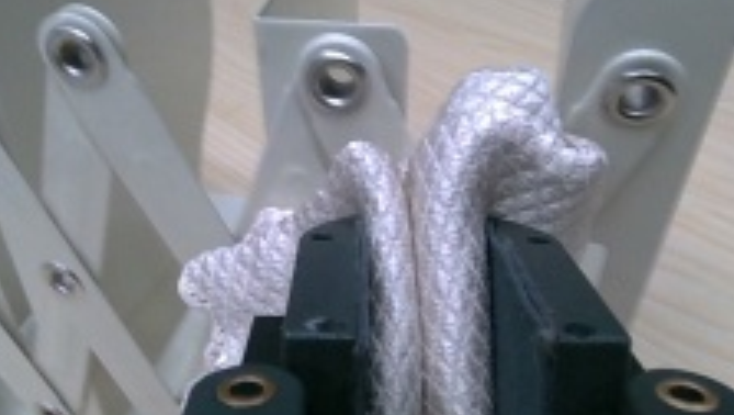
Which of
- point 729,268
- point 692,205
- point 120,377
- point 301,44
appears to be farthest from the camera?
point 692,205

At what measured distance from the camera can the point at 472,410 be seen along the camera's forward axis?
0.081 meters

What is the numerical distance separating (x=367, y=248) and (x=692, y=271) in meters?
0.248

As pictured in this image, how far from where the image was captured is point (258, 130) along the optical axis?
36.6cm

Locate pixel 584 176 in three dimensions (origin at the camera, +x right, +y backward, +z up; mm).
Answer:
(27, -91, 4)

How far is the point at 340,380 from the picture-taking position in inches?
2.70

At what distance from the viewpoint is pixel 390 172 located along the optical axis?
0.282ft

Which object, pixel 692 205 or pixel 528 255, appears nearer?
pixel 528 255

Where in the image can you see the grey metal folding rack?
(34, 159)

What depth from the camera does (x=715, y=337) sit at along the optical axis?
0.870 feet

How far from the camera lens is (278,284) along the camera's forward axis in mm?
96

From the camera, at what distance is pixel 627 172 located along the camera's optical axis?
0.330 ft

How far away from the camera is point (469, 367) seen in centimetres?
8.2

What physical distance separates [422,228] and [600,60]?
0.041 metres

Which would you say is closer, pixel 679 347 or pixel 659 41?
pixel 659 41

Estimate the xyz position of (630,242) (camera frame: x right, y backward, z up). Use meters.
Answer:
(0.037, -0.102, -0.005)

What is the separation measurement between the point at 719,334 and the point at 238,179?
0.688ft

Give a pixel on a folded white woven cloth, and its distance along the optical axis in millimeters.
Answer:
[445, 324], 82 millimeters

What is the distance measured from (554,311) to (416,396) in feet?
0.067
